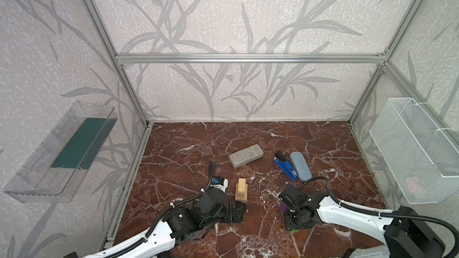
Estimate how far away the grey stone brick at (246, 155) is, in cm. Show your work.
Real span ≈ 17.4 cm
Edges: (229, 161), (262, 149)
Apparent span = √((262 − 229)² + (161 − 149)²) = 35 px
Focal length ≈ 220 px
Depth = focal length × real span ÷ apparent span = 220 × 17.4 ÷ 35 = 109.4 cm
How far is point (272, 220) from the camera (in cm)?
88.5
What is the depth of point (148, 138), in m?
1.173
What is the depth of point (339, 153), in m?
1.107
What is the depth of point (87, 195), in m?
0.830
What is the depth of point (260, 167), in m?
1.049
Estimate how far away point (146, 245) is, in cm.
48.2
